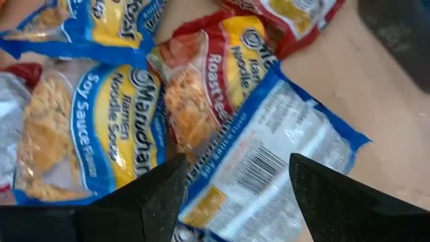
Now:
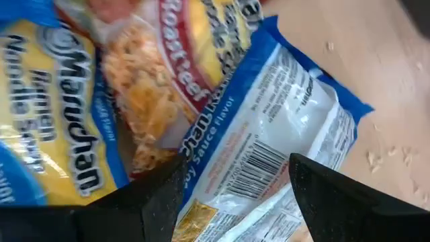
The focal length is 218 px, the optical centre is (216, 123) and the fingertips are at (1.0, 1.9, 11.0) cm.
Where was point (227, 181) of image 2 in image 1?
[237, 174]
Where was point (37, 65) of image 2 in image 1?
[126, 92]
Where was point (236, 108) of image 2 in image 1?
[247, 121]
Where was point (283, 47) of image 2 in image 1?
[286, 83]
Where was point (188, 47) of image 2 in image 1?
[223, 86]
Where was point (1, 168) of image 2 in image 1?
[92, 155]
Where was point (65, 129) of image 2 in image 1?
[134, 134]
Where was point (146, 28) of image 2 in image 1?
[196, 72]
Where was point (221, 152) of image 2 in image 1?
[234, 152]
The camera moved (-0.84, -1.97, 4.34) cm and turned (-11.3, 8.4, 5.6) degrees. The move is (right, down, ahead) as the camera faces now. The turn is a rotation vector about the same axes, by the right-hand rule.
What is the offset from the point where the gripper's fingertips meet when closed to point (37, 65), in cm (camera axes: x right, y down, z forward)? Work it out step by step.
Match in image 1: (126, 92)
Lens distortion: small
With the camera's turn undone = (126, 92) rotated by (11.3, -8.4, -5.6) degrees = (75, 54)
Disparity in x = 75 − 37 = 38 px
Pixels from centre = 75 − 216 = -141 px
Depth = (focal length × move right − pixels from centre × move ahead) ÷ disparity = (218 × (-0.84) − (-141) × 4.34) ÷ 38 = (-183.12 − (-611.94)) ÷ 38 = 428.82 ÷ 38 = 11.3 cm
Right of the camera = (x − centre x) × depth ÷ focal length = (37 − 216) × 11.3 ÷ 218 = -9.3 cm
Down from the camera = (y − centre y) × depth ÷ focal length = (65 − 123) × 11.3 ÷ 218 = -3.0 cm
From the fingertips = (right, down, depth) − fingertips = (-9.3, -3.0, 11.3) − (1.0, 1.9, 11.0) = (-10.3, -4.9, 0.3) cm
Between the fingers? no
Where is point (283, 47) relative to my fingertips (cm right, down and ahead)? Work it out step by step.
Match in image 1: (286, 83)
Lens distortion: small
With the camera's turn undone = (286, 83) rotated by (11.3, -8.4, -5.6) degrees = (249, 33)
Disparity in x = 249 − 283 = -34 px
Pixels from centre = 249 − 216 = 33 px
Depth = (focal length × move right − pixels from centre × move ahead) ÷ disparity = (218 × (-0.84) − 33 × 4.34) ÷ (-34) = (-183.12 − 143.22) ÷ (-34) = -326.34 ÷ (-34) = 9.6 cm
Right of the camera = (x − centre x) × depth ÷ focal length = (283 − 216) × 9.6 ÷ 218 = 3.0 cm
Down from the camera = (y − centre y) × depth ÷ focal length = (47 − 123) × 9.6 ÷ 218 = -3.3 cm
From the fingertips = (right, down, depth) − fingertips = (3.0, -3.3, 9.6) − (1.0, 1.9, 11.0) = (2.0, -5.2, -1.4) cm
Between the fingers? no
